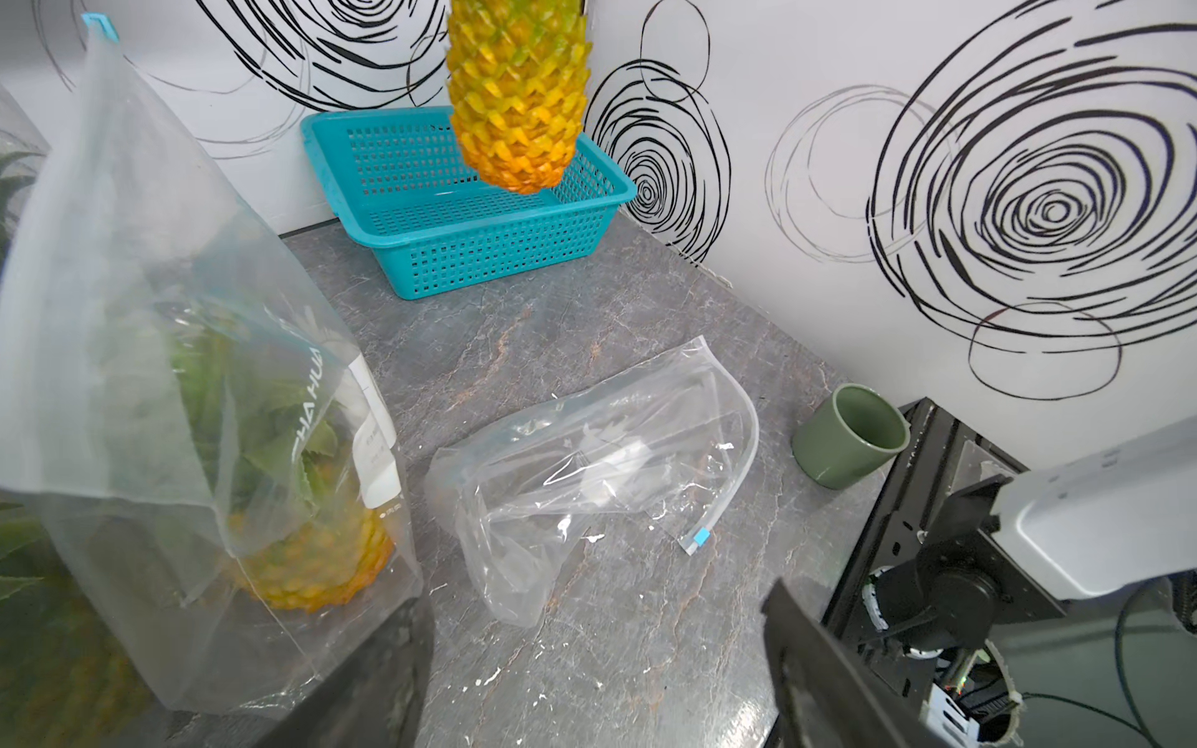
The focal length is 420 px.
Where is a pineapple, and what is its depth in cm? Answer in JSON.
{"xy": [517, 42], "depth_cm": 25.8}
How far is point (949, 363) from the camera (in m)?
0.539
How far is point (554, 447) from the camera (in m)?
0.426
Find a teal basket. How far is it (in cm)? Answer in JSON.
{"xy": [451, 232], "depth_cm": 43.2}
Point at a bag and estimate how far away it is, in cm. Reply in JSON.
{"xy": [646, 442], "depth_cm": 44.6}
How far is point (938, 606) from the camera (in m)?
0.308
